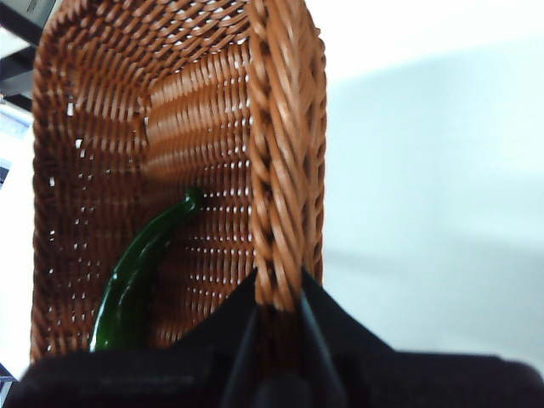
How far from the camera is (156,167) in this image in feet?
0.801

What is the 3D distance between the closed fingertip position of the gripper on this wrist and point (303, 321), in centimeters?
2.0

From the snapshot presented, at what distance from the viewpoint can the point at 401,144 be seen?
12.53 inches

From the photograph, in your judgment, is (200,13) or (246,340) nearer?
(246,340)

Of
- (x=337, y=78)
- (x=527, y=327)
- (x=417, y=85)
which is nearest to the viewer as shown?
(x=527, y=327)

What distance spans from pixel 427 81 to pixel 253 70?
0.257m

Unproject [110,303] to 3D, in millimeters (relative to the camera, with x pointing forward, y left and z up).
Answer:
(204, 89, -53)

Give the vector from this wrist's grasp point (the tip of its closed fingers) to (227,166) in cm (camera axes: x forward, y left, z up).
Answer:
(8.2, 2.9, 4.9)

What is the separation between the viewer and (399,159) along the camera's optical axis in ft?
1.031

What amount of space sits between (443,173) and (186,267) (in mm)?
200

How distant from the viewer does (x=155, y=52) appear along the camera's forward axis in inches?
8.97

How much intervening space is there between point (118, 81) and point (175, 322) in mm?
153

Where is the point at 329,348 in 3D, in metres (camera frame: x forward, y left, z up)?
(0.080, -0.010, -0.030)

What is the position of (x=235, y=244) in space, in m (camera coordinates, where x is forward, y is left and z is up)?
(0.197, 0.023, -0.021)

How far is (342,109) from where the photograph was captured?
1.201 feet

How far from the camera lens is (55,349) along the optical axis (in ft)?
0.681

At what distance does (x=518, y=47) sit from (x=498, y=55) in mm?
14

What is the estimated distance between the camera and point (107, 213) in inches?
9.46

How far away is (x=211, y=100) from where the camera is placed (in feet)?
0.710

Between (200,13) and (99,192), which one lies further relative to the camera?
(99,192)

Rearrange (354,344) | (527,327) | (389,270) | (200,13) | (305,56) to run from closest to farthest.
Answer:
(354,344) < (305,56) < (200,13) < (527,327) < (389,270)

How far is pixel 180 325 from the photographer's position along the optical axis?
0.702 feet

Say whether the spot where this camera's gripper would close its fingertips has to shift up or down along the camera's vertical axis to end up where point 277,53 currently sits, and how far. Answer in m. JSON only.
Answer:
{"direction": "up", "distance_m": 0.073}

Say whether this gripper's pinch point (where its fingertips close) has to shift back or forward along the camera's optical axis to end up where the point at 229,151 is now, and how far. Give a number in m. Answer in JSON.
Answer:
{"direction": "forward", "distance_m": 0.082}

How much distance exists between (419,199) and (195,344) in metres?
0.249

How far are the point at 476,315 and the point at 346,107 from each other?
21.0 centimetres

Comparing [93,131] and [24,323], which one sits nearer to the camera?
[93,131]
